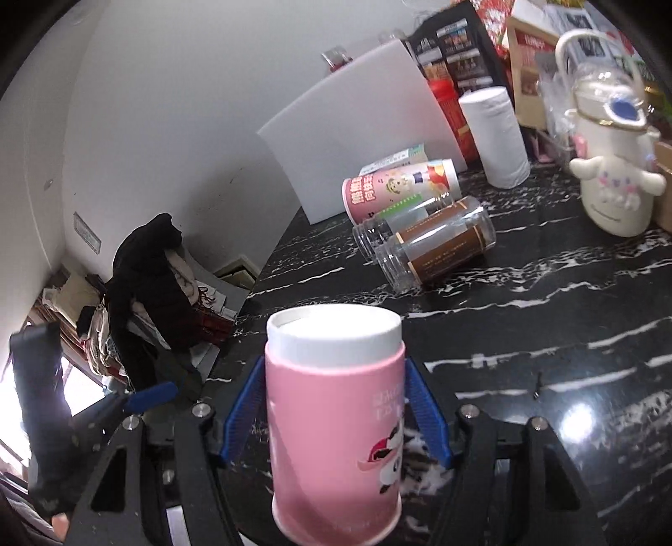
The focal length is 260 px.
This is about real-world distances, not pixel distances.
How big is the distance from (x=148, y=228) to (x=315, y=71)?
0.770 metres

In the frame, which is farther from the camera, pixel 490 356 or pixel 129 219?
pixel 129 219

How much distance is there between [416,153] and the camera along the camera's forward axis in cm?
34.0

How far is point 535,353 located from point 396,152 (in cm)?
37.4

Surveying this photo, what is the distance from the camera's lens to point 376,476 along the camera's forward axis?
3.49 inches

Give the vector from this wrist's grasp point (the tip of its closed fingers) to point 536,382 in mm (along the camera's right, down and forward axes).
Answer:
(148, 32, 9)

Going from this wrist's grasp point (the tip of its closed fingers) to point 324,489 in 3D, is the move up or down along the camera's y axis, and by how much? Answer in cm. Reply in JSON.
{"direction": "down", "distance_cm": 5.0}

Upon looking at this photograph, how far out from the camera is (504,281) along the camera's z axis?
21.0 cm

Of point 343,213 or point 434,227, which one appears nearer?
point 434,227

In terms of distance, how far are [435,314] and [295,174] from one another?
418 millimetres

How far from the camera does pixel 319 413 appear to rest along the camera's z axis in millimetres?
86

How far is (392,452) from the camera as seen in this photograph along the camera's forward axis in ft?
0.307

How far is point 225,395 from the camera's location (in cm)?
8.2

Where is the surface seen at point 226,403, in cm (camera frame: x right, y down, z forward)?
(-3.8, 3.9, 7.8)

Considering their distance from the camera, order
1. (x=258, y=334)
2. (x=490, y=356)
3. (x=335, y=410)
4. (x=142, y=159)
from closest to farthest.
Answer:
1. (x=335, y=410)
2. (x=490, y=356)
3. (x=258, y=334)
4. (x=142, y=159)

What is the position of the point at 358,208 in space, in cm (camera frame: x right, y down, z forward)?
(3.5, -11.7, 35.7)

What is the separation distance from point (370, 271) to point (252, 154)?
61.1 centimetres

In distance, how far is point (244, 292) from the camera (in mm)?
1093

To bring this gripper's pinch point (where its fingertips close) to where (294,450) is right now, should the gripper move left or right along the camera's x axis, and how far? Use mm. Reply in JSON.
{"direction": "left", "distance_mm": 18}

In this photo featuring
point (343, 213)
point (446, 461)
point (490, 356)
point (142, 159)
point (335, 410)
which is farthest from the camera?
point (142, 159)

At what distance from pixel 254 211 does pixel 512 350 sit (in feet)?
2.908

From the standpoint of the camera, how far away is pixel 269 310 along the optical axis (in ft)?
1.406

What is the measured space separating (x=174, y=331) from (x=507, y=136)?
3.400 ft

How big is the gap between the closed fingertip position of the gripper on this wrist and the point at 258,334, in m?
0.296

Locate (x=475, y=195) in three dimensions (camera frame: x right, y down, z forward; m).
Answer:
(0.203, -0.137, 0.313)

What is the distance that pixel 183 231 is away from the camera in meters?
1.051
